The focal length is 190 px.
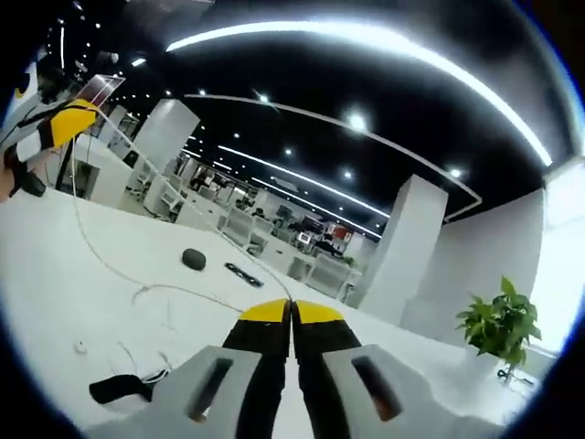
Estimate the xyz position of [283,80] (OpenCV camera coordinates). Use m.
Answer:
(-0.109, -1.951, 2.243)

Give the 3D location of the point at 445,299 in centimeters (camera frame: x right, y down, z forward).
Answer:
(198.8, 104.5, 174.1)

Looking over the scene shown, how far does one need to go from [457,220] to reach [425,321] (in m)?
1.680

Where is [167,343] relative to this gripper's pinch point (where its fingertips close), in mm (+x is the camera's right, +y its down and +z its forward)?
(-176, 111, 50)

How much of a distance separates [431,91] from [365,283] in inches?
96.29

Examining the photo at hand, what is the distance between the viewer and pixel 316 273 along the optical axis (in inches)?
80.56

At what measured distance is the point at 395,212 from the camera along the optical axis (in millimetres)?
2513

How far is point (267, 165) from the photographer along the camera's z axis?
4322 mm

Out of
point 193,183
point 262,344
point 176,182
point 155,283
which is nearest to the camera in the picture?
point 262,344

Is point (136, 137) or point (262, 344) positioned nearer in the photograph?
point (262, 344)

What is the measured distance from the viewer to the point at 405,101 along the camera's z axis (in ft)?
5.356

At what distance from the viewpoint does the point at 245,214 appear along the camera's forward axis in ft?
7.935

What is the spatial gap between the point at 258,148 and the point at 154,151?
2.467 m

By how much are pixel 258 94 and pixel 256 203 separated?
227.2 cm

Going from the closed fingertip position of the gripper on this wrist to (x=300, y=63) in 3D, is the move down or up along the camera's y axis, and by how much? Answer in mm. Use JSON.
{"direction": "up", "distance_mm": 1982}

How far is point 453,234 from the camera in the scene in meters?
2.262

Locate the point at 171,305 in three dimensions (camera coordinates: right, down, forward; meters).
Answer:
(-0.209, 0.150, 0.265)

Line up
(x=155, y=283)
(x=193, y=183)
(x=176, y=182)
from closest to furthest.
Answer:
(x=155, y=283) → (x=176, y=182) → (x=193, y=183)

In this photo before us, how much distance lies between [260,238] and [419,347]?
213.3 centimetres

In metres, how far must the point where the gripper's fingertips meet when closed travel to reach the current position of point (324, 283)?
2.014

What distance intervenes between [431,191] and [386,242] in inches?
40.99

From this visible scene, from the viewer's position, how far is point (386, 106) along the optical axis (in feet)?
6.084

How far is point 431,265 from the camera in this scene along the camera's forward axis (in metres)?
2.507

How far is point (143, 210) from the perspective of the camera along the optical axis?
2770mm

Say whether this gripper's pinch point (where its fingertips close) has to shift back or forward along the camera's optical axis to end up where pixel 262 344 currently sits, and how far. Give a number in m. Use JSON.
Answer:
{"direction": "back", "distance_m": 0.059}

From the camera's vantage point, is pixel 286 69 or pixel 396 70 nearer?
pixel 396 70

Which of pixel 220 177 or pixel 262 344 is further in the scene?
pixel 220 177
